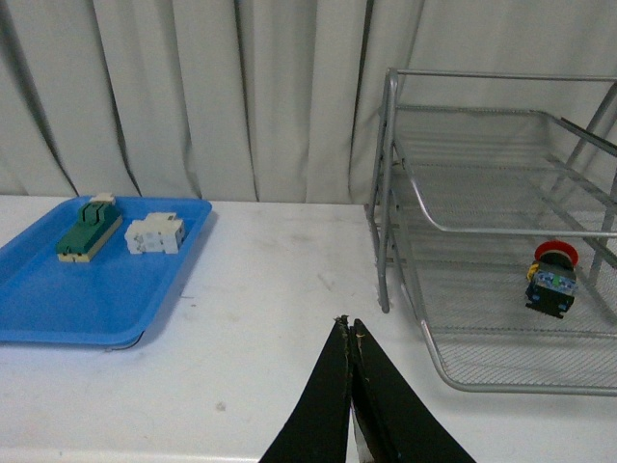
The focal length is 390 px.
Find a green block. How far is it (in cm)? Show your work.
Position in the image: (90, 229)
Edges: (64, 262), (112, 201)
Span in pixels = sqrt((112 - 64)^2 + (262 - 201)^2) = 78 px
True span: about 12.3 cm
Distance = focal length * true span / span in pixels = 390 * 12.3 / 78 = 61.5 cm
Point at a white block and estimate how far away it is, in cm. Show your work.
Position in the image: (153, 233)
Edges: (125, 233), (184, 233)
Span in pixels = 184 - 125 = 59 px
True span: about 8.4 cm
Distance = focal length * true span / span in pixels = 390 * 8.4 / 59 = 55.5 cm
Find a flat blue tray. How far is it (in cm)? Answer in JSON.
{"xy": [97, 289], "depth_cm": 50.9}
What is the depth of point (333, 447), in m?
0.060
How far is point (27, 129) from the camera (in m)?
0.636
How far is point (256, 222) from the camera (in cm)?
66.7
